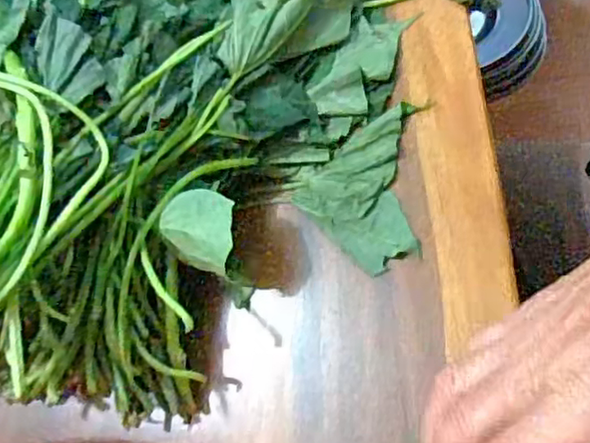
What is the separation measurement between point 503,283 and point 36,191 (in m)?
0.23

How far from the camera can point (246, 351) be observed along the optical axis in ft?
1.22

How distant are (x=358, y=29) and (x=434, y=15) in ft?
0.17

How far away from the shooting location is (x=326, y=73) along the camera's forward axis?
387mm

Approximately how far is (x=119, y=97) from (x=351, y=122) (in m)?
0.13

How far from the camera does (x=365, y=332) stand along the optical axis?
353 millimetres

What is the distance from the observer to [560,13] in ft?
3.74

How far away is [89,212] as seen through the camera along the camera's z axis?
1.063 feet

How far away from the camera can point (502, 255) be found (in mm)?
349

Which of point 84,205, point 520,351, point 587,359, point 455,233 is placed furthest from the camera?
point 455,233

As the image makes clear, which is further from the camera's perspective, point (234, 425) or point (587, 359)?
point (234, 425)

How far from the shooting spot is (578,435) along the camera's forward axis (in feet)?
0.72

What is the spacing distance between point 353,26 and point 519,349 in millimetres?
232

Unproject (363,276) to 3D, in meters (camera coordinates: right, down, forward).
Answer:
(0.039, 0.029, 0.360)

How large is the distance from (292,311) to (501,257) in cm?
11.9

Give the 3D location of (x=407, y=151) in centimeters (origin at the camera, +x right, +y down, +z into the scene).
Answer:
(6.7, -4.1, 37.2)

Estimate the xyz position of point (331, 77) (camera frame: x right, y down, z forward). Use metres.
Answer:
(0.022, -0.088, 0.384)

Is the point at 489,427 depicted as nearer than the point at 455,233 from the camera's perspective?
Yes

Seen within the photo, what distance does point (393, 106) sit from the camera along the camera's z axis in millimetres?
380

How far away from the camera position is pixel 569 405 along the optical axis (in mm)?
222

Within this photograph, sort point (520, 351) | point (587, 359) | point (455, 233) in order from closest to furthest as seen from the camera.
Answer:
1. point (587, 359)
2. point (520, 351)
3. point (455, 233)

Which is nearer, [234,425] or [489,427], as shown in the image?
[489,427]
